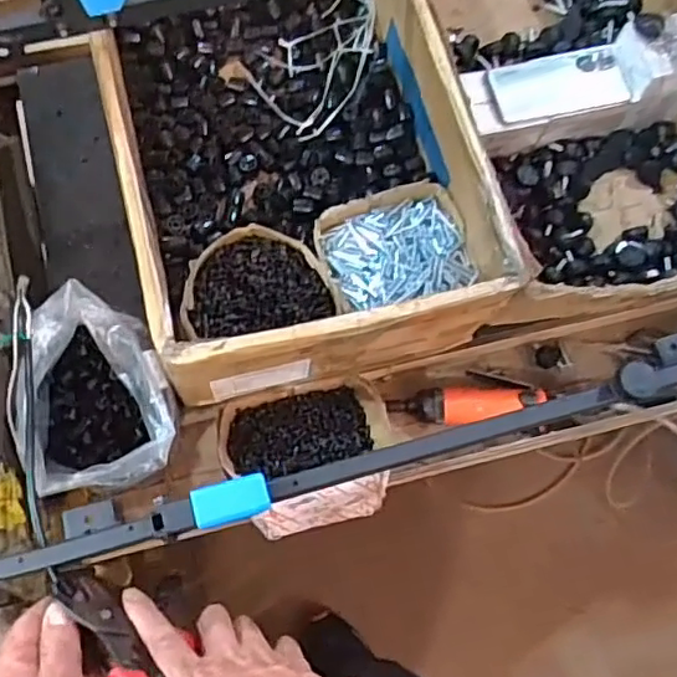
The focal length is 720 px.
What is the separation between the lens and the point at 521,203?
0.884 meters

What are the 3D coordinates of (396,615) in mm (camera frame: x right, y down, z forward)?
(123, 604, 1603)

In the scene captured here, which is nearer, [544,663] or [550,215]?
[550,215]

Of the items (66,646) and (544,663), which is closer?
(66,646)

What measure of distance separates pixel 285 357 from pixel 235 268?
0.494 feet

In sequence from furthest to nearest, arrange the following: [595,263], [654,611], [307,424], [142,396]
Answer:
[654,611], [595,263], [307,424], [142,396]

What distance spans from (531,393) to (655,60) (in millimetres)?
408

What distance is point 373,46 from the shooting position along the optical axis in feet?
2.935

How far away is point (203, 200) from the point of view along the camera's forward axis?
833mm

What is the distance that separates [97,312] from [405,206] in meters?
0.355

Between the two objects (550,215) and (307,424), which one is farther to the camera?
(550,215)

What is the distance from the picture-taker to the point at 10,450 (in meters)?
0.619

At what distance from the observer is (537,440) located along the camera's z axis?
85.7 centimetres

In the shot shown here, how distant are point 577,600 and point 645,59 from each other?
989 mm

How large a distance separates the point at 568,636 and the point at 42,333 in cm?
119.8

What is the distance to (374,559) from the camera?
1615 mm

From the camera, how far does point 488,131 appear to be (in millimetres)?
847

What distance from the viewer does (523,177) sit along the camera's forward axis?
0.888 metres

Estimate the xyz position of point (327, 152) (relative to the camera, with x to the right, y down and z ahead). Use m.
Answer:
(-0.015, -0.222, 0.851)

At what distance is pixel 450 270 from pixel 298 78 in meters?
0.323

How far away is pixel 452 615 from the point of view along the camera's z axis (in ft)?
5.118

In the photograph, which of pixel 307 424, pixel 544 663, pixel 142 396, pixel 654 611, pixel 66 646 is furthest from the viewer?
pixel 544 663

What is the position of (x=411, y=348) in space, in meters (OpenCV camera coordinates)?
(0.074, 0.009, 0.760)
